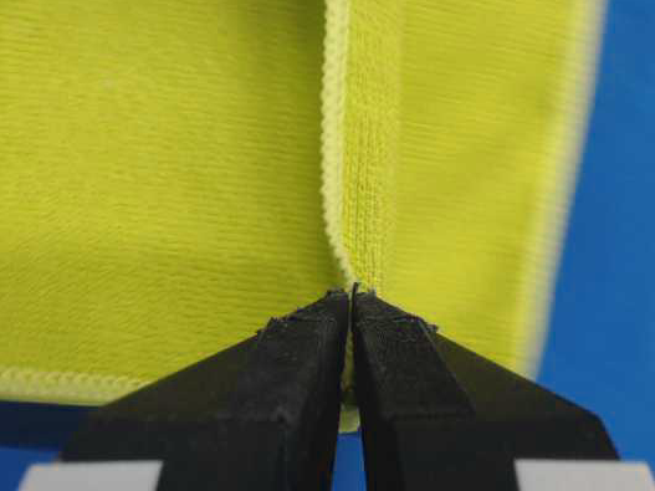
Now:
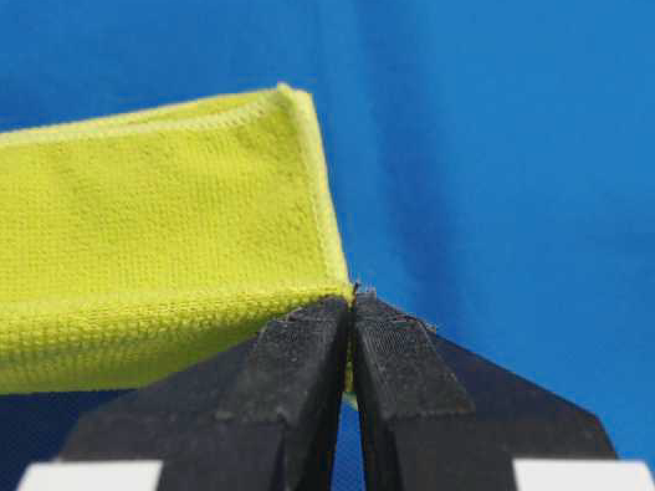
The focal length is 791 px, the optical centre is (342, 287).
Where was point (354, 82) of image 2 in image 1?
out of view
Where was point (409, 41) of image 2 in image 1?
out of view
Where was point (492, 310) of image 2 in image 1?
out of view
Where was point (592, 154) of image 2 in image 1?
out of view
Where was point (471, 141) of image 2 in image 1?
out of view
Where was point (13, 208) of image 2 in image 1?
out of view
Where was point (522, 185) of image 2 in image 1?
out of view
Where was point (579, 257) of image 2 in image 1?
out of view
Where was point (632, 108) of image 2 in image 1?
out of view
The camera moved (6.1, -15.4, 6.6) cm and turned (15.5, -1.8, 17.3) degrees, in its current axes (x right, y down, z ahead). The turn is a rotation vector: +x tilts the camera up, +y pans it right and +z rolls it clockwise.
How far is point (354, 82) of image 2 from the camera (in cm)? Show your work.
In image 1: out of view, so can't triangulate
Depth by eye: about 19.0 cm
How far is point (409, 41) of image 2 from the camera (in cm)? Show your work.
In image 1: out of view, so can't triangulate
Depth by eye: about 19.4 cm
